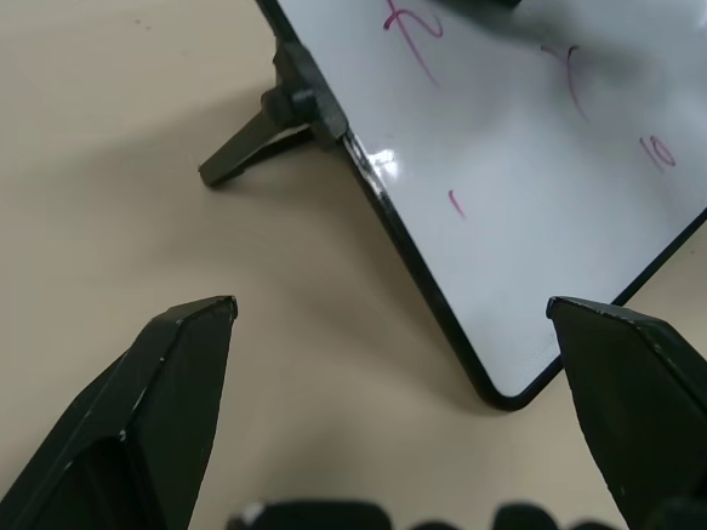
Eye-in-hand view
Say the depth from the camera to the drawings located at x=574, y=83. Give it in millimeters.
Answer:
It's 207mm away.
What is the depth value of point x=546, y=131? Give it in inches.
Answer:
Depth: 7.6in.
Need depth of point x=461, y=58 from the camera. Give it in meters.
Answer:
I'd estimate 0.179m.
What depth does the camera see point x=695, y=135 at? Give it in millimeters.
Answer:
The depth is 241mm.
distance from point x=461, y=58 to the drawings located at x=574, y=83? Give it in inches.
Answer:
Around 2.4in, point to point.
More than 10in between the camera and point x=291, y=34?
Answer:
No.
